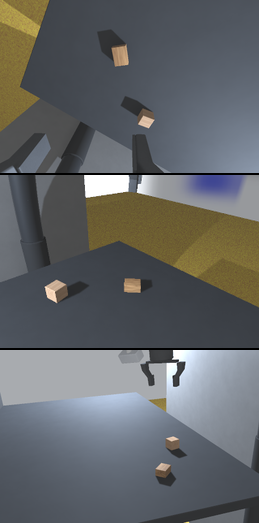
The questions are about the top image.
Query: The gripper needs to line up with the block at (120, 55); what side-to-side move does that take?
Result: 1.1cm to the right
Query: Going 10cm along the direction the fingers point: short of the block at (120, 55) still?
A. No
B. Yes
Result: B
